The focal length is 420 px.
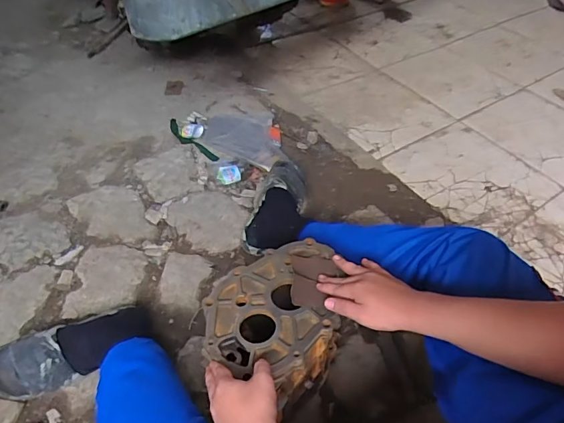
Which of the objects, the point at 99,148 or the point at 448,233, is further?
the point at 99,148

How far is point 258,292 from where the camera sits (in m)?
0.72

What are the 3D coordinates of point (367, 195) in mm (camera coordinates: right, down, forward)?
(248, -45, 1225)

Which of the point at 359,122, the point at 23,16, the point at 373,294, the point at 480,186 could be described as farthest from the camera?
the point at 23,16

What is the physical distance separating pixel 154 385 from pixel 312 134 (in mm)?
941

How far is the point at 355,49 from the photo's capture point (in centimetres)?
174.4

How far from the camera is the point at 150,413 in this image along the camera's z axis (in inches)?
22.84

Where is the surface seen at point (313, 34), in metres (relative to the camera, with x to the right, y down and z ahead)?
(0.129, -0.734, 1.758)

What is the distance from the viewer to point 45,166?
3.921 feet

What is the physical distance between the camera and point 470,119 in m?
1.50

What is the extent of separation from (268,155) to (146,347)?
71.6 cm

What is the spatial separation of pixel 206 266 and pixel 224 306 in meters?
0.35

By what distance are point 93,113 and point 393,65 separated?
1.12 meters

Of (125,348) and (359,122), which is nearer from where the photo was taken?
(125,348)

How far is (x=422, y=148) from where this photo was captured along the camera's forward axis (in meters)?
1.37

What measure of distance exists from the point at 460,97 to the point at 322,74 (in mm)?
521

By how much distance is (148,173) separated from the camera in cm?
117.8

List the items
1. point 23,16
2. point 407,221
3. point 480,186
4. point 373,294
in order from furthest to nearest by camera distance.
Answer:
point 23,16, point 480,186, point 407,221, point 373,294

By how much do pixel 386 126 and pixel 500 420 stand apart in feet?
3.53

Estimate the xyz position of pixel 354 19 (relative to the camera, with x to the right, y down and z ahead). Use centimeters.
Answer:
(32.2, -85.0, 188.0)

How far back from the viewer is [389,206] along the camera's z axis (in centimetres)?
119.5

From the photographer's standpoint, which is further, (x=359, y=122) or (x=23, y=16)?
(x=23, y=16)

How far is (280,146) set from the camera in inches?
51.83
